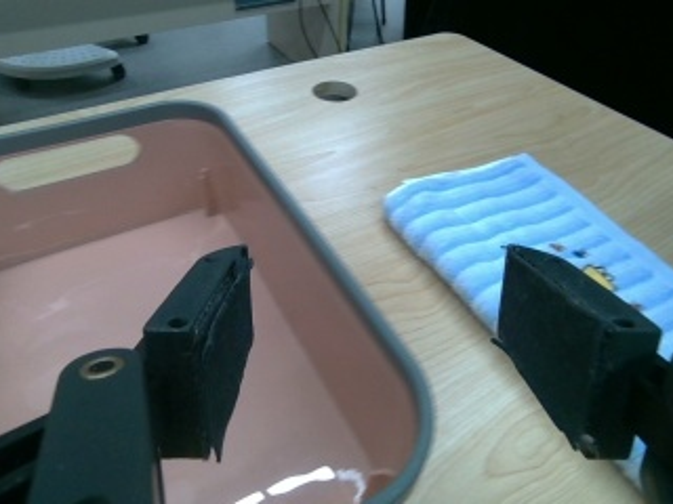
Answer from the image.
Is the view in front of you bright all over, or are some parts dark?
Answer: Some parts are dark
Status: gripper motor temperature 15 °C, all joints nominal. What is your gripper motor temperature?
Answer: 15 °C
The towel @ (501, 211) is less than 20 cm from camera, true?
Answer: no
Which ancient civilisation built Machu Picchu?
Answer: The Inca
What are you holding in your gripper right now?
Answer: Nothing
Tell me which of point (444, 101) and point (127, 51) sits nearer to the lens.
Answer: point (444, 101)
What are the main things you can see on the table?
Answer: A pink bin and a folded blue cloth
